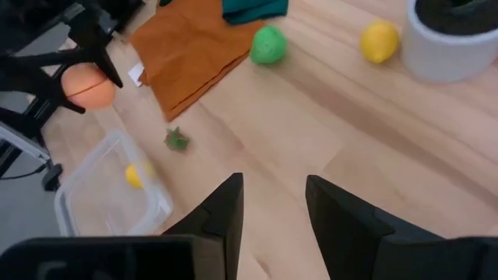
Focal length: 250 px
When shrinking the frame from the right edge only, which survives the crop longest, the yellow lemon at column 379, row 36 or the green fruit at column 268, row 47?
The green fruit
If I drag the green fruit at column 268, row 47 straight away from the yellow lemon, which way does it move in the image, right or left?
Left
